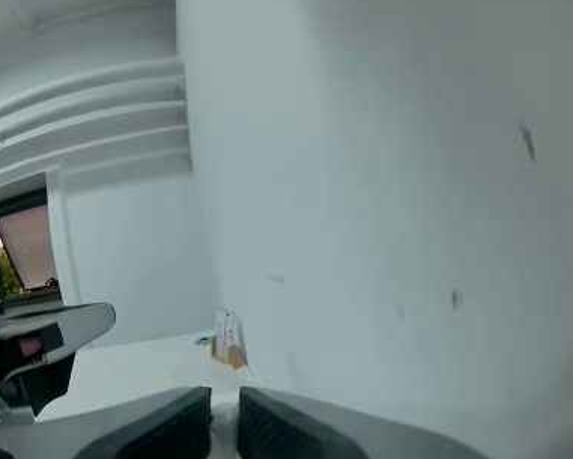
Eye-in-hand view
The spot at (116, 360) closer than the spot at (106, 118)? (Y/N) Y
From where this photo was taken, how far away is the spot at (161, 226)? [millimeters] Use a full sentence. The camera depth at the spot at (161, 226) is 1231 mm.
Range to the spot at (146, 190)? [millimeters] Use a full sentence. In camera coordinates, the spot at (146, 190) has a depth of 1229 mm.
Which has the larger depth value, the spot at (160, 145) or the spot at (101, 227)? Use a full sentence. Given the spot at (160, 145) and the spot at (101, 227), the farther one from the lens is the spot at (160, 145).
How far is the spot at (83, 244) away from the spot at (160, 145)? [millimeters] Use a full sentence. The estimated distance from the spot at (160, 145) to the spot at (83, 244) is 797 mm.
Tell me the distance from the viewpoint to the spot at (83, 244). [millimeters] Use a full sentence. From the look of it, the spot at (83, 244) is 985 mm from the camera.
